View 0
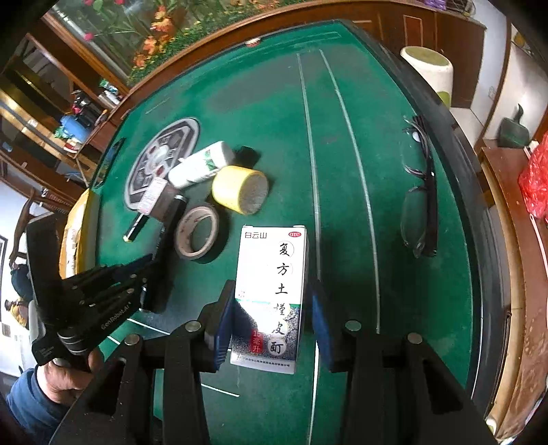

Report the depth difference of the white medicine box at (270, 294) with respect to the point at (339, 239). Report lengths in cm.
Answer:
-6.2cm.
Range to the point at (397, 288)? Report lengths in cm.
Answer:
12.8cm.
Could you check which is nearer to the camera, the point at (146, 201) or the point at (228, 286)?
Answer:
The point at (228, 286).
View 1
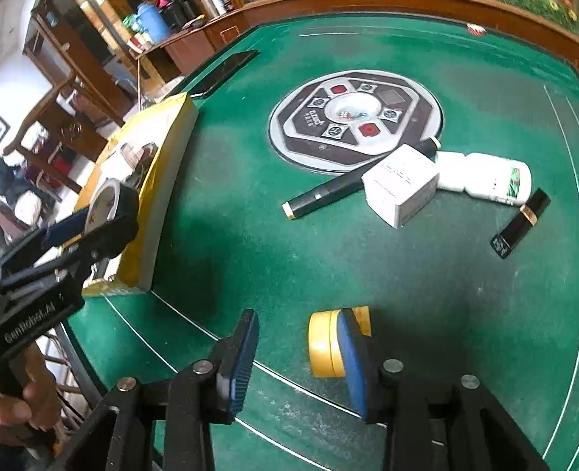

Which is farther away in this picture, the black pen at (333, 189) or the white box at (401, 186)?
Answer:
The black pen.
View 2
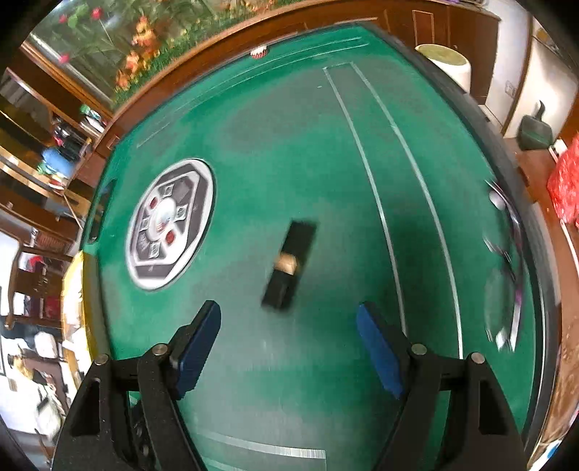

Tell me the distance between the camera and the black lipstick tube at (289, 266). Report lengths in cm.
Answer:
16.6cm.
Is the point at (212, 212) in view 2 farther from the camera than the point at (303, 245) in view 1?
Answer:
Yes.
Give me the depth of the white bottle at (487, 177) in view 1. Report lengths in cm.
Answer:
14.3cm.
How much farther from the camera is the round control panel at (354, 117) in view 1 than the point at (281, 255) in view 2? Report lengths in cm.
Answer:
7.4cm.
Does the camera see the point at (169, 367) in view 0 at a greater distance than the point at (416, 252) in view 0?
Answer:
No.
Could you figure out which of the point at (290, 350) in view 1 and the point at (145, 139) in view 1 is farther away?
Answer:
The point at (145, 139) in view 1.
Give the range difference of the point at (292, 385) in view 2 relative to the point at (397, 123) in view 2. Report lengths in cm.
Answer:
-3.6cm.
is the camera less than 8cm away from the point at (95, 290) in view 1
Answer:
No.
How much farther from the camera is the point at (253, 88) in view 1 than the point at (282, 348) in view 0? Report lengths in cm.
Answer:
25.5cm.
